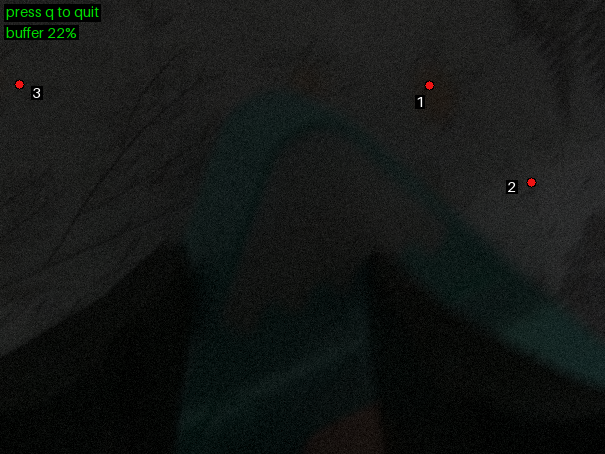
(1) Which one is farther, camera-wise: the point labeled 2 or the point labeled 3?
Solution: point labeled 2
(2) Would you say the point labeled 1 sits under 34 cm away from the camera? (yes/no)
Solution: Yes
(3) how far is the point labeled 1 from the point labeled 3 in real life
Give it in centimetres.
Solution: 11.6
